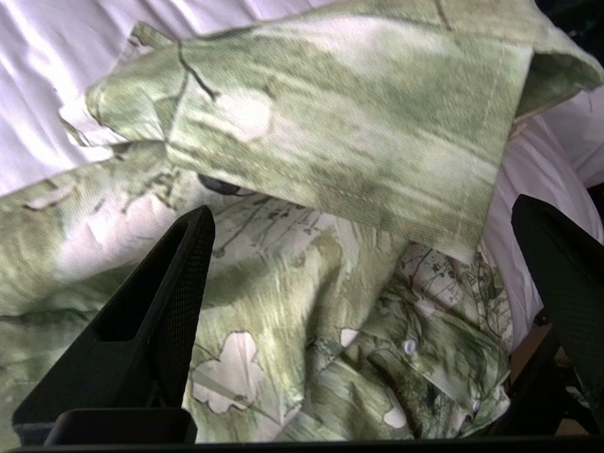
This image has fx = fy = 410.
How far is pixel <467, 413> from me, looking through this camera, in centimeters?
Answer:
About 36.0 cm.
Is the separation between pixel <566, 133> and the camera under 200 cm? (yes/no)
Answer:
Yes.
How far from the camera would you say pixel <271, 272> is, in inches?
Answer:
Approximately 9.2 in.
